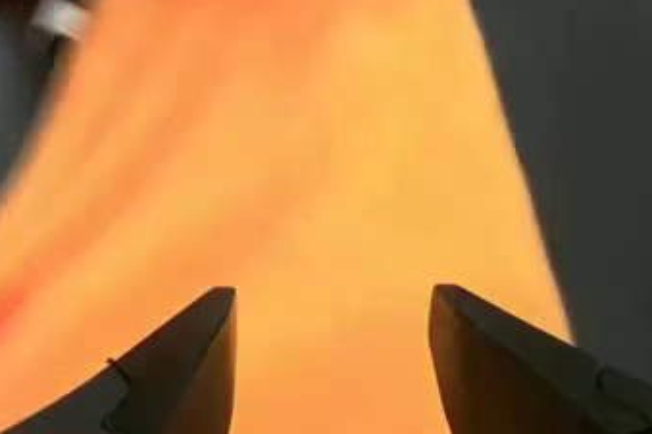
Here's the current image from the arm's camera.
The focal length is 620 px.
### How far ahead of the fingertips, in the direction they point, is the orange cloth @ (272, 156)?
About 113 mm

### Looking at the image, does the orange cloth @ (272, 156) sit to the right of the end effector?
No

